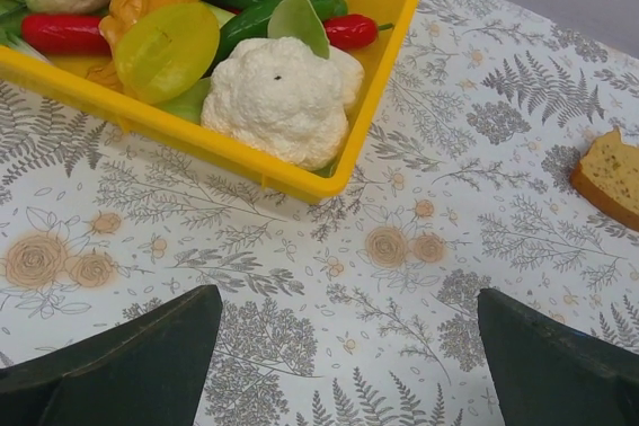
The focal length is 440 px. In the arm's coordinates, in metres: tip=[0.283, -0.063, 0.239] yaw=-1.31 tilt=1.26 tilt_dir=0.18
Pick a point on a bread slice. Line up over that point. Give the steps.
Bread slice: pixel (620, 176)
Spot straight below the gripper: (278, 366)
Offset right in the image ≈ 0.334 m
Offset up in the image ≈ 0.198 m
Image right, in the arm's axes = (cos(yaw), sin(yaw)) = (cos(-1.31), sin(-1.31)) = (0.258, -0.966)
Image up, in the arm's axes = (-sin(yaw), cos(yaw)) = (0.966, 0.258)
Move = offset right × image right + offset up × image up = 0.334 × (0.258, -0.966) + 0.198 × (0.966, 0.258) = (0.277, -0.272) m
New position = tip + move = (0.283, -0.063) + (0.277, -0.272) = (0.560, -0.335) m
Distance to move = √(0.277² + (-0.272)²) = 0.388 m
Lined up to begin with (within 0.02 m)? 0.388 ≥ 0.02, so no
